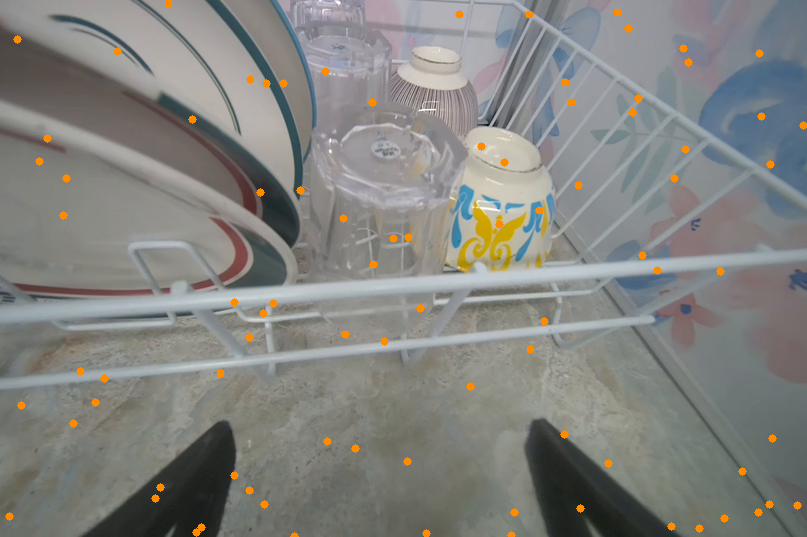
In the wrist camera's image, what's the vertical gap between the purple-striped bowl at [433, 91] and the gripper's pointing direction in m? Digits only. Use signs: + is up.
0.093

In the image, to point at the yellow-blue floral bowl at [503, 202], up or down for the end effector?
up

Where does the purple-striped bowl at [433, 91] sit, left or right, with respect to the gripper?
right

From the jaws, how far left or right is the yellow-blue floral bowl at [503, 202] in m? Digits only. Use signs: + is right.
0.078

